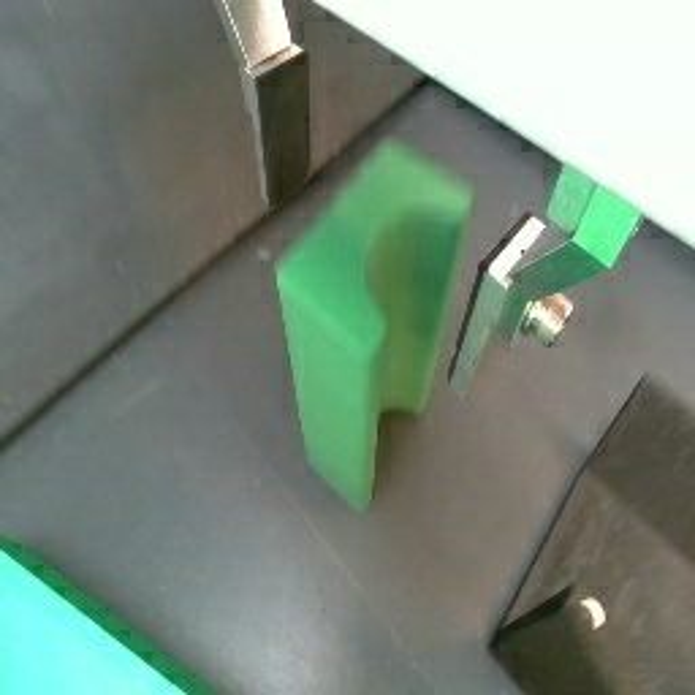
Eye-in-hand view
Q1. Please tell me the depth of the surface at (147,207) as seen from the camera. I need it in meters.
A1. 0.234 m

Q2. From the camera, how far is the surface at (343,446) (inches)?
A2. 6.4 in

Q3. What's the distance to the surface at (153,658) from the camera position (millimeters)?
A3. 145 mm

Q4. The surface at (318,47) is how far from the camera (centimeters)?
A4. 28.0 cm

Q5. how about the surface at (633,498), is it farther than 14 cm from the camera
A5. Yep

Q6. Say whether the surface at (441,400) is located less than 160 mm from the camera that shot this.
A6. Nope

